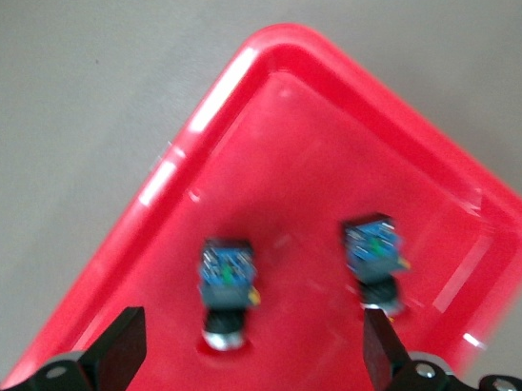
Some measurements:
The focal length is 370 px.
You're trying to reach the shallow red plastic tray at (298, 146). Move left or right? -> Right.
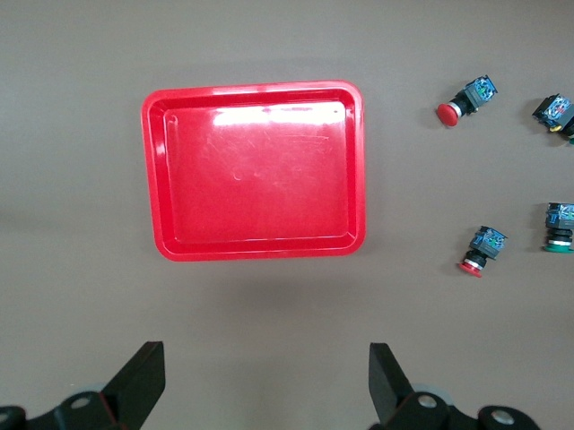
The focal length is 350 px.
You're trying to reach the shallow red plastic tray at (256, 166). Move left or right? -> Left.
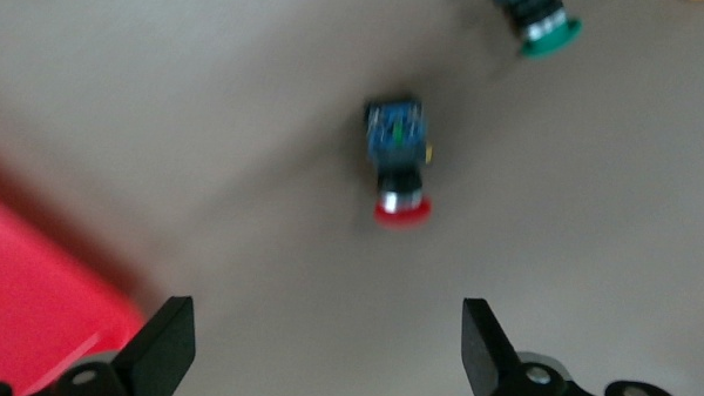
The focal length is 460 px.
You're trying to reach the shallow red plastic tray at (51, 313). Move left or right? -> Left.
